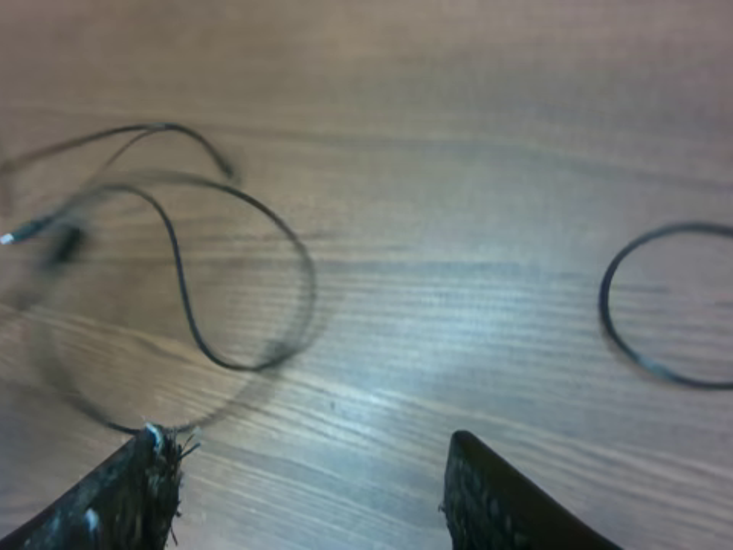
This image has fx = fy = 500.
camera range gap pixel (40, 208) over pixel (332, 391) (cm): 7.7
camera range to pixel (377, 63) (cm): 46.0
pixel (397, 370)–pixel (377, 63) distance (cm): 27.9
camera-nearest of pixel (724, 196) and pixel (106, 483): pixel (106, 483)
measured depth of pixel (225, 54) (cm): 48.7
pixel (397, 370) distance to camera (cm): 39.8
